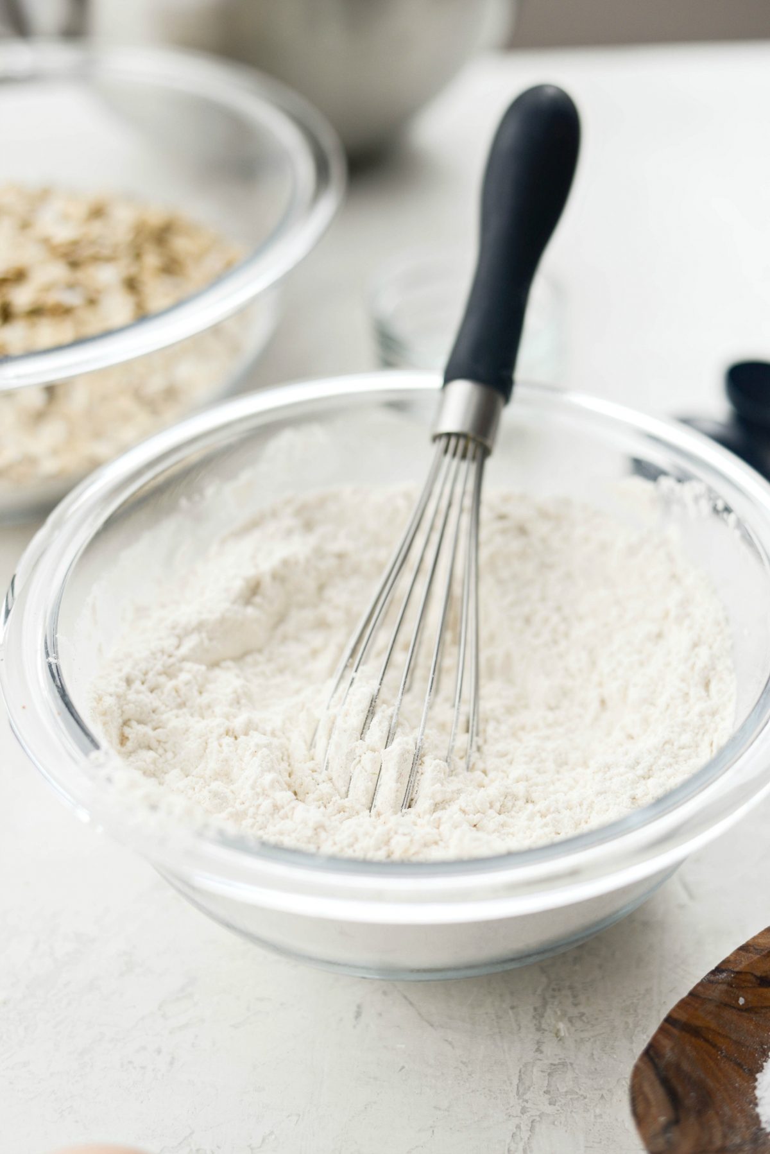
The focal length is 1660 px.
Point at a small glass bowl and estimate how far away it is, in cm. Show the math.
Position in the image: (437, 314)
Opposite edges: (371, 298), (563, 337)
Size in pixels = sqrt((563 - 371)^2 + (337 - 298)^2) = 196 px
Real size: about 7.0 cm
Depth = focal length * real size / size in pixels = 1660 * 7.0 / 196 = 59.3 cm
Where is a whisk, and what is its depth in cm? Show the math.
Position in the image: (462, 442)
Opposite edges: (369, 805), (548, 90)
Size in pixels = sqrt((548 - 369)^2 + (805 - 90)^2) = 737 px
Real size: about 19.7 cm
Depth = focal length * real size / size in pixels = 1660 * 19.7 / 737 = 44.4 cm
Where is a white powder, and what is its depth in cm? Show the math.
Position in the image: (547, 678)
Opposite edges: (95, 696), (732, 668)
Size in pixels = sqrt((732 - 95)^2 + (696 - 668)^2) = 638 px
Real size: about 16.4 cm
Depth = focal length * real size / size in pixels = 1660 * 16.4 / 638 = 42.7 cm
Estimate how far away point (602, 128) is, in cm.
74.8
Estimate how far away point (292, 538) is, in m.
0.462
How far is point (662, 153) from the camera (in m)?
0.731
